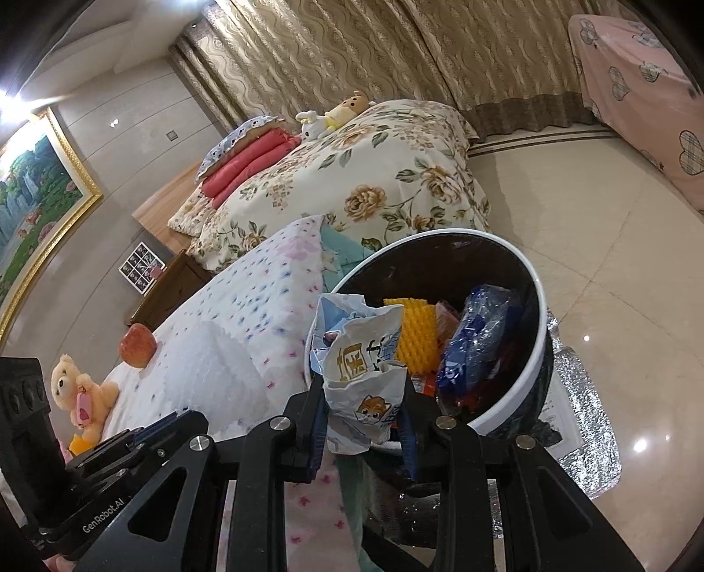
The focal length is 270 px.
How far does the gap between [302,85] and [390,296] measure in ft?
6.699

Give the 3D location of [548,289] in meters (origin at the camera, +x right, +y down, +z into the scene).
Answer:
(0.524, -0.035, 0.615)

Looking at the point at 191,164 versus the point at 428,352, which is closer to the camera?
the point at 428,352

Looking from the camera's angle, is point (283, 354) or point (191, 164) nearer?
point (283, 354)

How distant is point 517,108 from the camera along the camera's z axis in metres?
1.199

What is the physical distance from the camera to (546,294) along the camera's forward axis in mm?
608

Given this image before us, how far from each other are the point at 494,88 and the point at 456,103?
0.979 feet

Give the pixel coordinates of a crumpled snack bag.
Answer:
[363, 374]

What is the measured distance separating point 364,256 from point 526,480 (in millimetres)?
491

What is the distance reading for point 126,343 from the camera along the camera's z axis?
1.253 ft

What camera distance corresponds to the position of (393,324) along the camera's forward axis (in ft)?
0.371

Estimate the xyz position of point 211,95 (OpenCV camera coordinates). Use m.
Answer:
(-1.281, -1.815, 1.591)

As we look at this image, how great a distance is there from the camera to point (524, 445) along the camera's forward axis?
6.2cm

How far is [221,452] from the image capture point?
0.221 ft

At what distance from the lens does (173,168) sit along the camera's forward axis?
155.9 centimetres

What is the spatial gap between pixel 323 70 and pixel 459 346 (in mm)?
2064

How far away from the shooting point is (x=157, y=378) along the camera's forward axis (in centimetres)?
34.8

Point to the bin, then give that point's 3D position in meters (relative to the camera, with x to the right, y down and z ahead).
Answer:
(534, 365), at (0.101, 0.036, 0.128)

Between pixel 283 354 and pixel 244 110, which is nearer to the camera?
pixel 283 354
